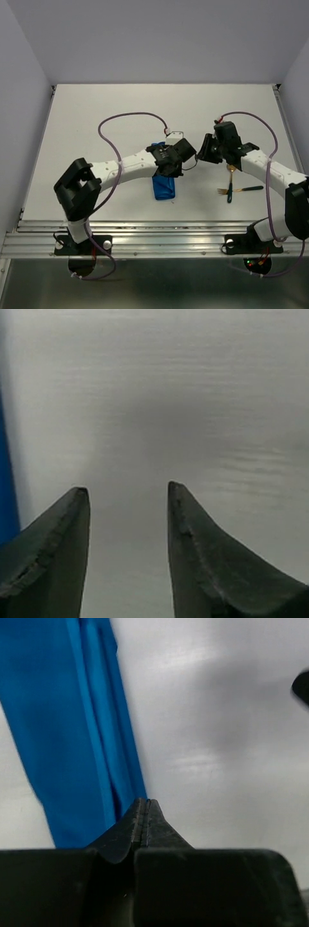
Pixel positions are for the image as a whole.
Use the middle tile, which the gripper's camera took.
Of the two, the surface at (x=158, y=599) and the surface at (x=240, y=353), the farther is the surface at (x=158, y=599).
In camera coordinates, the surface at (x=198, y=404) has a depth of 20.7 cm.
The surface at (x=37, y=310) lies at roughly 22.2 cm from the camera.
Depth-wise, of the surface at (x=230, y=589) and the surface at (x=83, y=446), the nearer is the surface at (x=230, y=589).
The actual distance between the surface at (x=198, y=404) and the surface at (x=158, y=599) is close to 10.0 cm.
